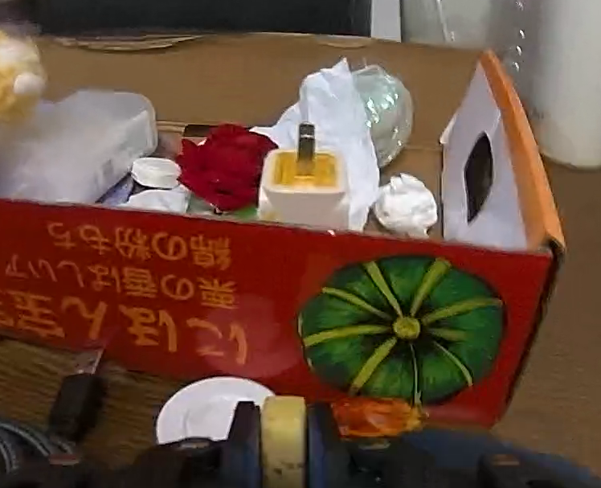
depth to the spot at (387, 301) ... 16 centimetres
camera range to the spot at (242, 452) ... 10 centimetres
the spot at (503, 373) depth value ... 17 centimetres
